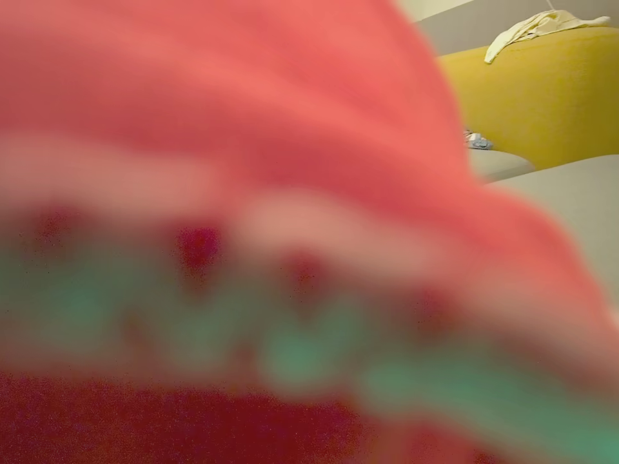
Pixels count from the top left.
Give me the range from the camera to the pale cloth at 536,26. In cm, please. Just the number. 103.1
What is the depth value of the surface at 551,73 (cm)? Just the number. 91.9
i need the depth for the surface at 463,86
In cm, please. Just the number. 118.6
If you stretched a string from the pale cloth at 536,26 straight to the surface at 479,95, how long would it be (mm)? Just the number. 250
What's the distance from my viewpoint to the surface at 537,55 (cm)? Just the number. 95.1
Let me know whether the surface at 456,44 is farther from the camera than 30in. yes
